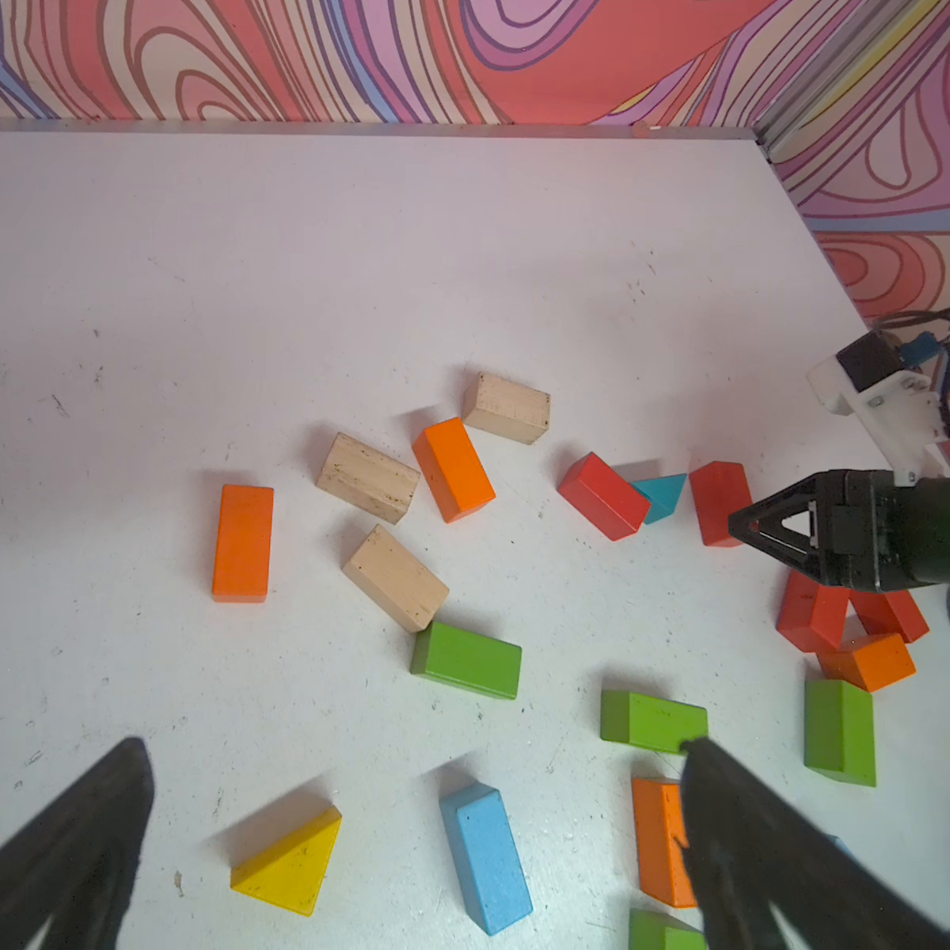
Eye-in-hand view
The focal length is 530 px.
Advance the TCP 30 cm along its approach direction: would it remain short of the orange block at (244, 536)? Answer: No.
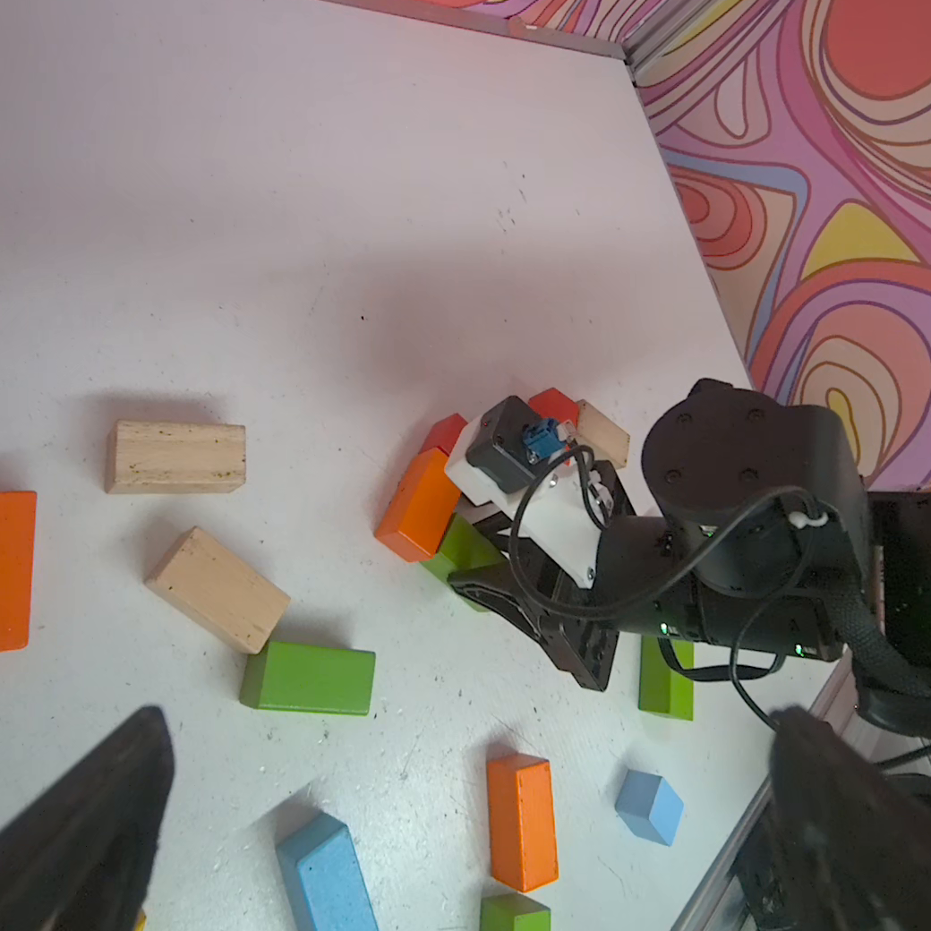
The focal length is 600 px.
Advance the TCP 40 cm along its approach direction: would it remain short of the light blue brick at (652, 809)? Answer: No.
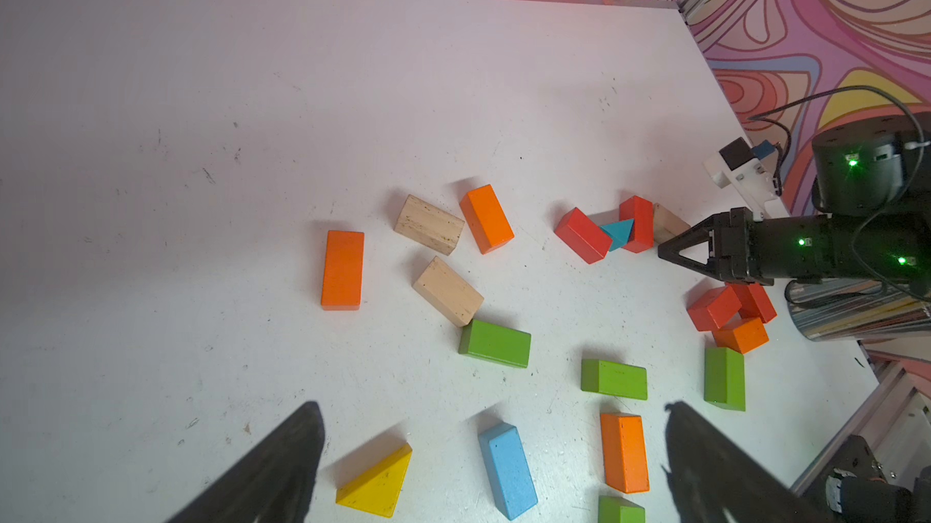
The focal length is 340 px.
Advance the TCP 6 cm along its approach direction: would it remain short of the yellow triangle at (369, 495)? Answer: Yes.
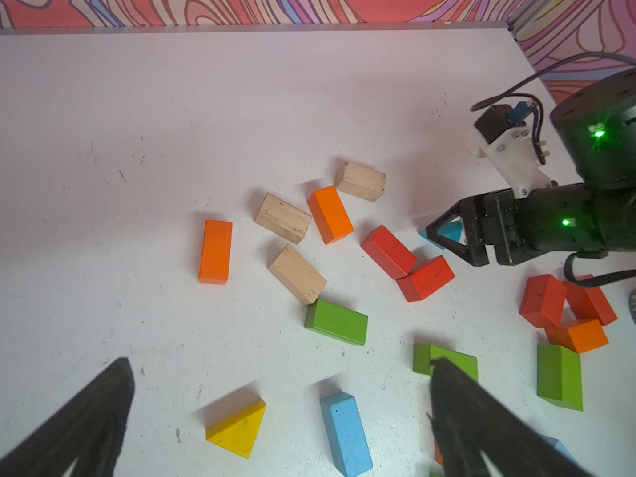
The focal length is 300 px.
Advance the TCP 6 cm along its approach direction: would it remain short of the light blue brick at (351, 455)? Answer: Yes.
